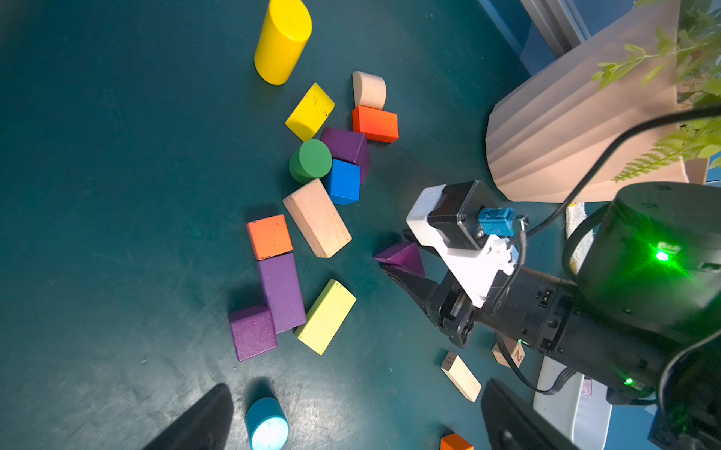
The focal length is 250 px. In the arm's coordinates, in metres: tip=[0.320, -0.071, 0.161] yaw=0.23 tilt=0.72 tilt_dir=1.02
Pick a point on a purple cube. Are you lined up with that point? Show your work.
Purple cube: at (251, 321)
Spot straight below the gripper: (273, 315)
Offset right in the picture ~ -0.017 m
Offset up in the picture ~ -0.001 m
Picture right, in the arm's axes = (cos(yaw), sin(yaw)) = (cos(0.23), sin(0.23)) = (0.974, 0.228)
Picture up, in the arm's axes = (-sin(yaw), cos(yaw)) = (-0.228, 0.974)
Move = offset right * picture right + offset up * picture up = -0.017 * (0.974, 0.228) + (-0.001) * (-0.228, 0.974) = (-0.016, -0.005) m
Goal = tip + move = (0.320, -0.071) + (-0.016, -0.005) = (0.304, -0.076) m
Distance to move = sqrt((-0.016)**2 + (-0.005)**2) = 0.017 m
Lined up (within 0.02 m)? 0.017 < 0.02, so yes
